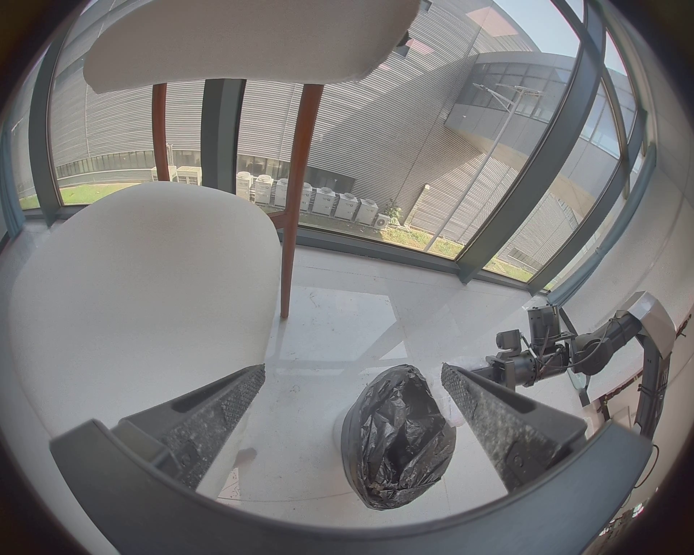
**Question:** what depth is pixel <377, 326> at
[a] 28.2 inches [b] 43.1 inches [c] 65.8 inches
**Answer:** a

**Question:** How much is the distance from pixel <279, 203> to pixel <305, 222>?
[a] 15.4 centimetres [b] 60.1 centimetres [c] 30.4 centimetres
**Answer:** a

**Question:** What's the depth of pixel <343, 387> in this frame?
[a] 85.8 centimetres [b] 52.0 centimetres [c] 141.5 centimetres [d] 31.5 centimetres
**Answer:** b

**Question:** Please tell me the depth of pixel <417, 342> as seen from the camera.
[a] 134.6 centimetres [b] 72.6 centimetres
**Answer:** b

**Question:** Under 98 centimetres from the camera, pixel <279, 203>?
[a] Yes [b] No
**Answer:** a

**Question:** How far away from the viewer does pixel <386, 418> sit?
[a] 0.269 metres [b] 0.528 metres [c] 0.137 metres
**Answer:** a

